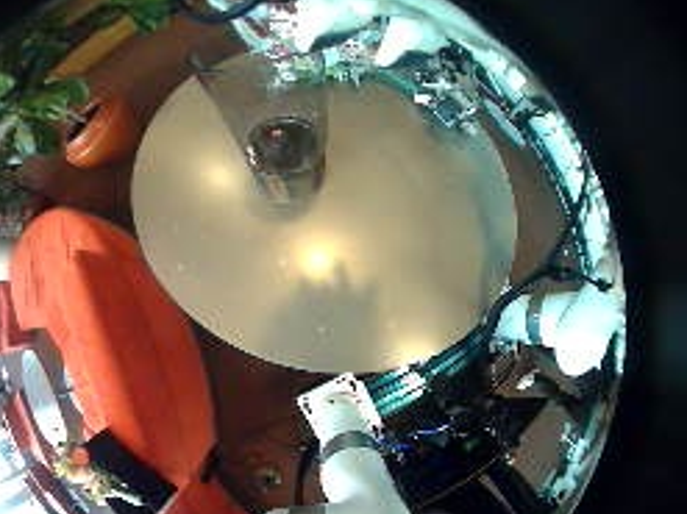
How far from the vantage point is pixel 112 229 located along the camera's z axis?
773 millimetres

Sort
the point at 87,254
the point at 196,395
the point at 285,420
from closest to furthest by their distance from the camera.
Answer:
the point at 87,254
the point at 196,395
the point at 285,420

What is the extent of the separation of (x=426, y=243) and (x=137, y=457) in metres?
1.037

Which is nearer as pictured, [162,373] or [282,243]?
[282,243]

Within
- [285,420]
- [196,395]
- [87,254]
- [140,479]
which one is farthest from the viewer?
[285,420]

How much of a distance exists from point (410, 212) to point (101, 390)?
100.4 centimetres

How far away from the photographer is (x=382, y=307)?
353 mm

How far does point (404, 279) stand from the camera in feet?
1.211

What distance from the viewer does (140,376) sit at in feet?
1.272

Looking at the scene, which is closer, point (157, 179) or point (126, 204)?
point (157, 179)

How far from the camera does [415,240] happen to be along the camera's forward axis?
1.270 ft

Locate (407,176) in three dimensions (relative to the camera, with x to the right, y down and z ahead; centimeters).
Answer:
(12.7, -15.3, 41.3)

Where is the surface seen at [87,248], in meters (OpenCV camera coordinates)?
(-1.158, -0.163, 0.510)

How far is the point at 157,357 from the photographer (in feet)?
1.691

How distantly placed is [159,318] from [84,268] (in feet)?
1.343

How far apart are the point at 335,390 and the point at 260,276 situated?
26.6cm

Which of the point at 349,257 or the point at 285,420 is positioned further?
the point at 285,420

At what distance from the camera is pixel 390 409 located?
38.8 cm

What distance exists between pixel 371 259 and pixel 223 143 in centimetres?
36.2

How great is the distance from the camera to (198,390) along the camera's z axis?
0.667 meters

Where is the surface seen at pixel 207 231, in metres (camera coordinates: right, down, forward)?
(-0.234, -0.059, 0.327)

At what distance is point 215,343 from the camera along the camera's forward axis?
85.2 centimetres

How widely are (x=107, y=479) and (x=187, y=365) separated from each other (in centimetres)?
62.2
